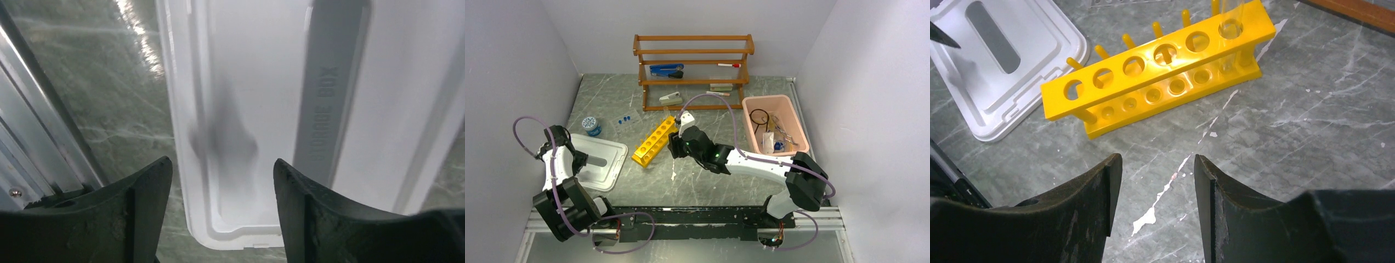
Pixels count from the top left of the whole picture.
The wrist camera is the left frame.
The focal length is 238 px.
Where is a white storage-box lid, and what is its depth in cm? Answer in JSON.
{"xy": [263, 82], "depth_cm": 16.7}
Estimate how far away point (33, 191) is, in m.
0.213
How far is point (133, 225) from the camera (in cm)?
9.0
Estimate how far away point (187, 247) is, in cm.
25.8
